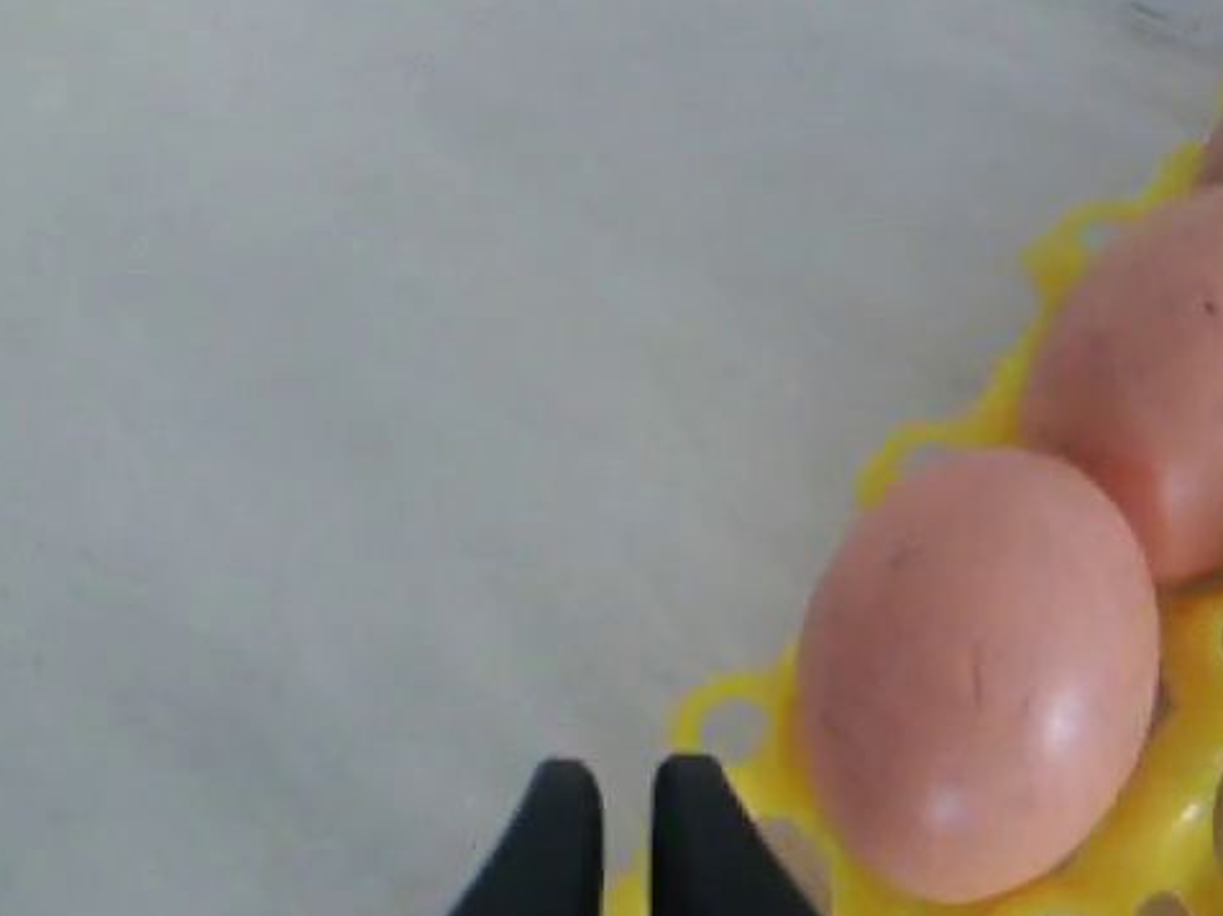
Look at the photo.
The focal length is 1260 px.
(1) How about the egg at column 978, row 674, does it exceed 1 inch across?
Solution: Yes.
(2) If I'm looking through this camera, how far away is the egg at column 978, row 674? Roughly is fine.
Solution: About 14 centimeters.
